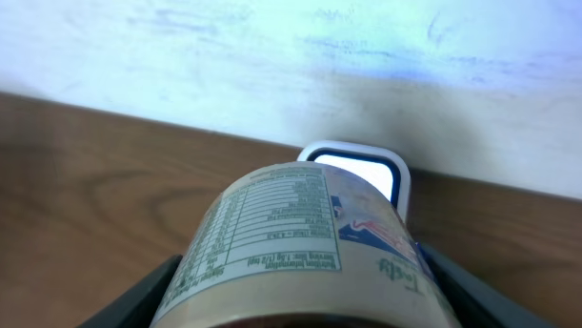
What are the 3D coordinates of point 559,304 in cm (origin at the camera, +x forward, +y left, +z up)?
(25.3, -22.3, -11.6)

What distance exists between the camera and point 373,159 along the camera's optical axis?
0.778 ft

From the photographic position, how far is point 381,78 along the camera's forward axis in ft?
0.701

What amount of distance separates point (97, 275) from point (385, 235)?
1.010 feet

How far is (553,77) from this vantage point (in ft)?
0.578

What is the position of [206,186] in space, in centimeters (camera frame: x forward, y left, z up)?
(32.7, 8.9, -2.4)

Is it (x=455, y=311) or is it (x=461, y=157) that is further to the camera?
(x=461, y=157)

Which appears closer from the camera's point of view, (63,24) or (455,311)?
(455,311)

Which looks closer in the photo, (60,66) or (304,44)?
(304,44)

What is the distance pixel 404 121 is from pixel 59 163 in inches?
14.77

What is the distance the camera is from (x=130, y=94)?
0.328 m

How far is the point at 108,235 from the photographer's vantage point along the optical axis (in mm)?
307

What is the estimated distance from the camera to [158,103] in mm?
326

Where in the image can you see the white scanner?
(357,171)

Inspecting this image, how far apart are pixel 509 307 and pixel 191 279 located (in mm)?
65

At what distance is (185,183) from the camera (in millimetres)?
330

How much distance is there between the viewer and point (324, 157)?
243 millimetres

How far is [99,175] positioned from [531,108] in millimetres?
399

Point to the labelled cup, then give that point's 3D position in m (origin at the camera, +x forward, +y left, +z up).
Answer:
(295, 252), at (0.063, -0.001, -0.018)
